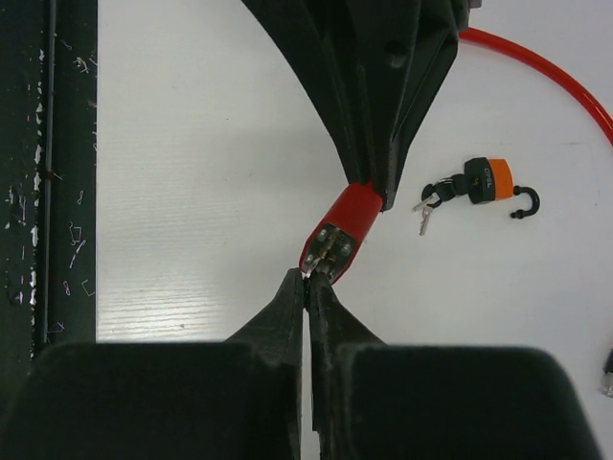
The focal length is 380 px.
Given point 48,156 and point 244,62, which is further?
point 244,62

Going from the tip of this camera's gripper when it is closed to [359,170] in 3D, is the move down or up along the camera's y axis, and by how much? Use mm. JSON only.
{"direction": "up", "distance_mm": 46}

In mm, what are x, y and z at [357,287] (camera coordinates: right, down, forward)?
(45, 49, 350)

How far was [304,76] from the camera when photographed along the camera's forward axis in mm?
134

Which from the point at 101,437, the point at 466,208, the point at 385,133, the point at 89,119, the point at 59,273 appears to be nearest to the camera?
the point at 101,437

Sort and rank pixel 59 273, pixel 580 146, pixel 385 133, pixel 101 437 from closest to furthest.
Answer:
1. pixel 101 437
2. pixel 385 133
3. pixel 59 273
4. pixel 580 146

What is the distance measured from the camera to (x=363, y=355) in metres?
0.03

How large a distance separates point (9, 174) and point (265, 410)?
1.186 feet

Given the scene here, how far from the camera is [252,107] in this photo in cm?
35.9

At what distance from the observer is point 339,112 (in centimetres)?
14.3

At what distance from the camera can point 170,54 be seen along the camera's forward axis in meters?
0.35

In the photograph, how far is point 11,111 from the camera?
1.032 ft

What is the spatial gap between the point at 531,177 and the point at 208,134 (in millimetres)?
346

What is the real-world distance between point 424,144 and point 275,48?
0.18m

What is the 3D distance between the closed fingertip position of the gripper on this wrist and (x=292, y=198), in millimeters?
210

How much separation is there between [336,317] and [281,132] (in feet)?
0.96

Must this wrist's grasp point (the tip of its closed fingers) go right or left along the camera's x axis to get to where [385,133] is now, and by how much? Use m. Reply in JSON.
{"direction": "right", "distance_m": 0.029}

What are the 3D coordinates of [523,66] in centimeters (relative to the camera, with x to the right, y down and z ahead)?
(25.1, -19.7, 43.5)

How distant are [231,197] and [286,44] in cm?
22.7

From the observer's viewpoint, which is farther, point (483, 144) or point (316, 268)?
point (483, 144)

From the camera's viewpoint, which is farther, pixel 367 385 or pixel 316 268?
pixel 316 268

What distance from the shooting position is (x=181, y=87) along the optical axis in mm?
349

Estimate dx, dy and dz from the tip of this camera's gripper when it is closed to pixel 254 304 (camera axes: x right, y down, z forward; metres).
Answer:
(-0.048, 0.043, 0.180)

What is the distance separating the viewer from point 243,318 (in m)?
0.33

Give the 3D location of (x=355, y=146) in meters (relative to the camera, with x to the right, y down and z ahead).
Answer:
(0.019, -0.036, 0.153)

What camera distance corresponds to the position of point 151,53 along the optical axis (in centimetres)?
34.9

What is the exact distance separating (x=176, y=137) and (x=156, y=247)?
0.10m
